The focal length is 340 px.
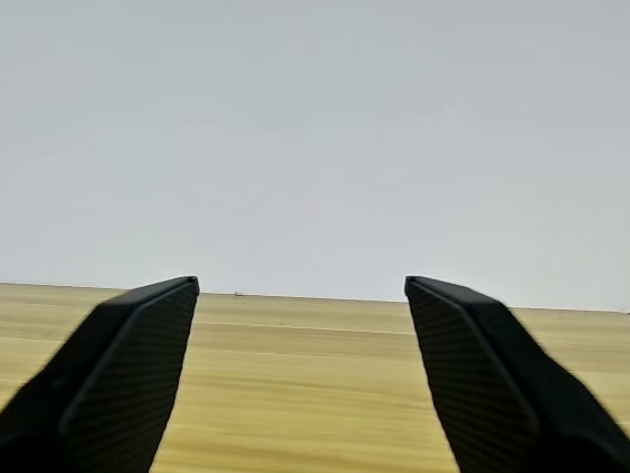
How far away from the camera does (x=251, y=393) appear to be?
1.066 feet

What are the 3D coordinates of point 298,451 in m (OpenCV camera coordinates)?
(-0.012, 0.159, 0.243)

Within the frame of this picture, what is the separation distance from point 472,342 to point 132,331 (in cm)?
6.7

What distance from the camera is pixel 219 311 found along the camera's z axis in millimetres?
602

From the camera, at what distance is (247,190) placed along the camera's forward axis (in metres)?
0.69

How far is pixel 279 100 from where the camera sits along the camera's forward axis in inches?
26.02

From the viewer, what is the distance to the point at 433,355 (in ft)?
0.29

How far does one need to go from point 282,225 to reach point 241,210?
0.09 metres

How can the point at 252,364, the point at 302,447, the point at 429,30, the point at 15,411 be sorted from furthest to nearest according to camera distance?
the point at 429,30 → the point at 252,364 → the point at 302,447 → the point at 15,411

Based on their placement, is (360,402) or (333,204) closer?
(360,402)

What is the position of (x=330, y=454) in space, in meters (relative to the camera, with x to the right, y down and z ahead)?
(0.011, 0.160, 0.241)

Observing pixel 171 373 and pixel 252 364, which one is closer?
pixel 171 373

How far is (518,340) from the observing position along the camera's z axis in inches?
2.49

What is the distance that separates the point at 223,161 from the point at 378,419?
1.821ft

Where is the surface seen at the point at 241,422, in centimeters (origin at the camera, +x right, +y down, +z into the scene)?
(-6.2, 15.7, 27.6)

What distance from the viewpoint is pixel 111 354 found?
58mm

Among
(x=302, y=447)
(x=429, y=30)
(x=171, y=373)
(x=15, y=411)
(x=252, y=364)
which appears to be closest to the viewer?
(x=15, y=411)

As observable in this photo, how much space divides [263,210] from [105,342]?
25.16 inches

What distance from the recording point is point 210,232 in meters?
0.70

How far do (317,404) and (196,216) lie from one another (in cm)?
50.8

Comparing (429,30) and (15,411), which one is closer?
(15,411)

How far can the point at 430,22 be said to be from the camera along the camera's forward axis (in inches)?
24.65

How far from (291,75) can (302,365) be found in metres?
0.53
